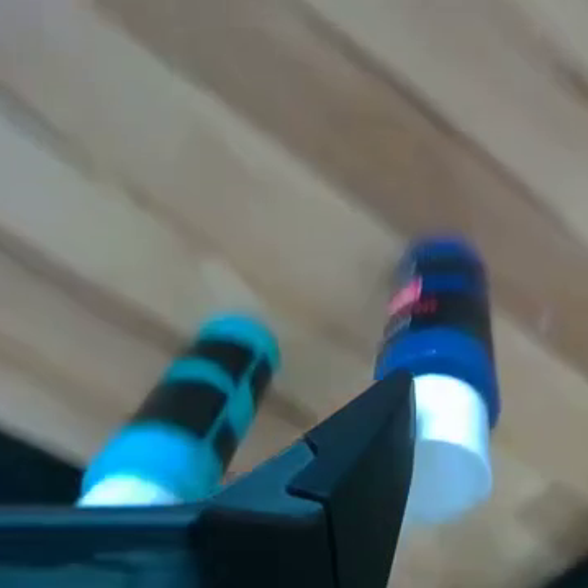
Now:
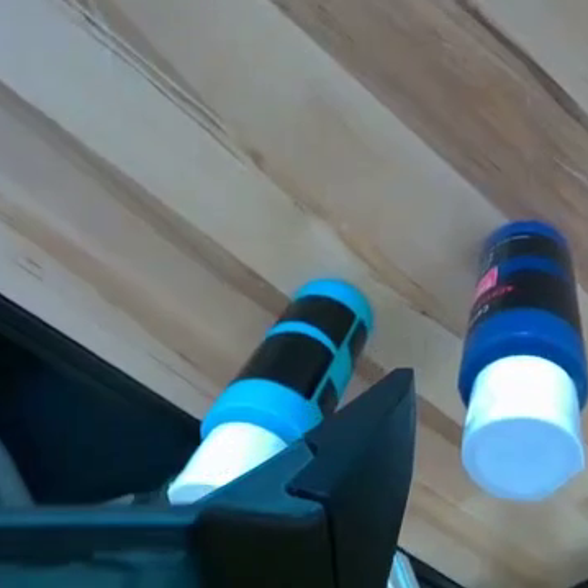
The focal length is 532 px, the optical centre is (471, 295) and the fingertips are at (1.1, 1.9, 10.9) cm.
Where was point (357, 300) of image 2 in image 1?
[257, 334]
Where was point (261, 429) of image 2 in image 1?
[149, 479]
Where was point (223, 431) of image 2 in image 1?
[109, 482]
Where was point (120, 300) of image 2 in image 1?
out of view
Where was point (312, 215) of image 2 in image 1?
[202, 253]
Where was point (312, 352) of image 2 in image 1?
[206, 395]
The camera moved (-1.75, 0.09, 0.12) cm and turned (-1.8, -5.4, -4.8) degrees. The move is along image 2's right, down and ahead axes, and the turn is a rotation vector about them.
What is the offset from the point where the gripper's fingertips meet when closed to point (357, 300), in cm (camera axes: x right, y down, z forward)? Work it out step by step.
In image 1: (257, 334)
Lens distortion: small
Corrected for the turn = (257, 334) rotated by (1.8, 5.4, 4.8) degrees = (312, 301)
Shift in x = 312 - 357 = -45 px
Pixels from centre = 312 - 471 = -159 px
Depth = (focal length * move right - pixels from centre * move ahead) / shift = (532 * (-1.75) - (-159) * 0.12) / (-45) = (-931 - (-19.08)) / (-45) = -911.92 / (-45) = 20.3 cm
Right of the camera = (x - centre x) * depth / focal length = (357 - 471) * 20.3 / 532 = -4.4 cm
Down from the camera = (y - centre y) * depth / focal length = (300 - 295) * 20.3 / 532 = 0.2 cm
From the fingertips = (right, down, depth) - fingertips = (-4.4, 0.2, 20.3) - (1.1, 1.9, 10.9) = (-5.5, -1.7, 9.4) cm
Is that point where the fingertips would close? no
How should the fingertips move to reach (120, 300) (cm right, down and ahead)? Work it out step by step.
In image 1: out of view, so can't triangulate
Depth ~ 22.7 cm
Right of the camera ~ -15.2 cm
Down from the camera ~ 0.2 cm
From the fingertips = (right, down, depth) - fingertips = (-15.2, 0.2, 22.7) - (1.1, 1.9, 10.9) = (-16.3, -1.7, 11.8) cm
Is that point where the fingertips would close? no
